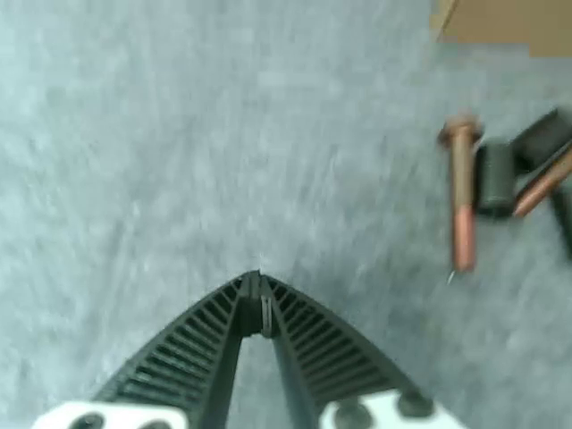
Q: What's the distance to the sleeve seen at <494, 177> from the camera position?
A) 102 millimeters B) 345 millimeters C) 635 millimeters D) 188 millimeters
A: D)
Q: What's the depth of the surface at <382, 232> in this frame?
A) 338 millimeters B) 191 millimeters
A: B)
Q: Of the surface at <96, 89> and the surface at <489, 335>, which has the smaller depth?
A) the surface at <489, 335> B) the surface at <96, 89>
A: A)
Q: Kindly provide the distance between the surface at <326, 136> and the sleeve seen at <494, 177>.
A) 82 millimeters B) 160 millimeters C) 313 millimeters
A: A)
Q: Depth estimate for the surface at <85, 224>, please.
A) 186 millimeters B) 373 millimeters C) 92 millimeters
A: A)
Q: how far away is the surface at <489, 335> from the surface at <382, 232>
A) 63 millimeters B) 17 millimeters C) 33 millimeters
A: A)
